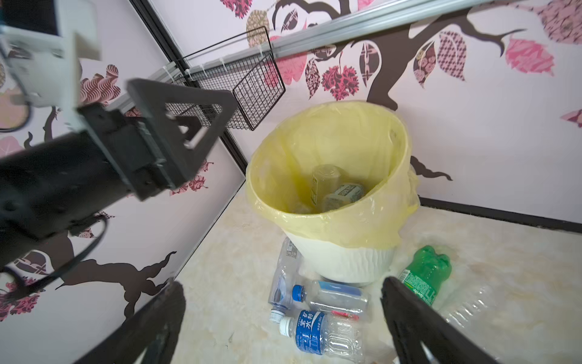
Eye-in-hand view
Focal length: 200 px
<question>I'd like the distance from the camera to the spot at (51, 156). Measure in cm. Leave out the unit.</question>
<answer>13.1</answer>
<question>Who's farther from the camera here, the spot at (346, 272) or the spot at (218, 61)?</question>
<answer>spot at (218, 61)</answer>
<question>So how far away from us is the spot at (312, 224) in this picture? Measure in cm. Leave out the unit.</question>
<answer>26.2</answer>
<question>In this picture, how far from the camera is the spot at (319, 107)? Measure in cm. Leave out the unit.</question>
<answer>43.2</answer>
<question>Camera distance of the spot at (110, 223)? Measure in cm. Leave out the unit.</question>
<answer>56.5</answer>
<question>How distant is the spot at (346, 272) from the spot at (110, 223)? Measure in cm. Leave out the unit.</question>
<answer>62.4</answer>
